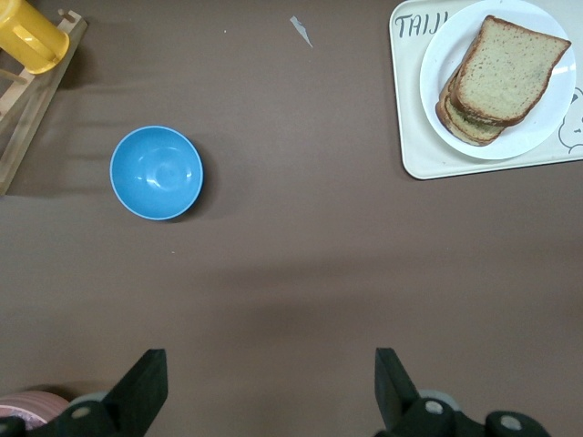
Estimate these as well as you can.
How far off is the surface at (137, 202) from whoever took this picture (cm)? 52.8 cm.
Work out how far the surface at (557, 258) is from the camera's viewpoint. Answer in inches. 21.9 in.
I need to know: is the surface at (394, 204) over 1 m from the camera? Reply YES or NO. NO.
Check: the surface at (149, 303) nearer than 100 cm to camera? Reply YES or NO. YES.
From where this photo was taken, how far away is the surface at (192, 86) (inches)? 21.4 in.
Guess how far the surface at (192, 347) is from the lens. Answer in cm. 58.2 cm.
